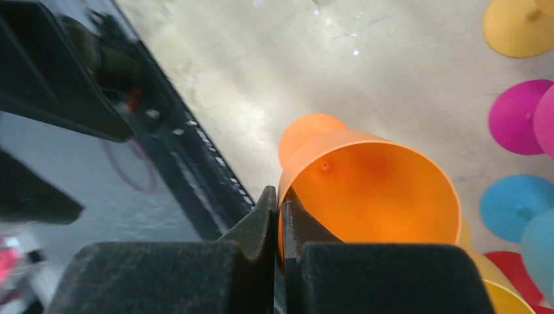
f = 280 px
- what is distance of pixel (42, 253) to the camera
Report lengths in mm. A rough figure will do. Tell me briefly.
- Maybe 614 mm.
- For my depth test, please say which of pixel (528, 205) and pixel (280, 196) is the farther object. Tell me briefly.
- That's pixel (528, 205).
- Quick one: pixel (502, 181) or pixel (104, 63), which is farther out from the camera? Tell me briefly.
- pixel (104, 63)
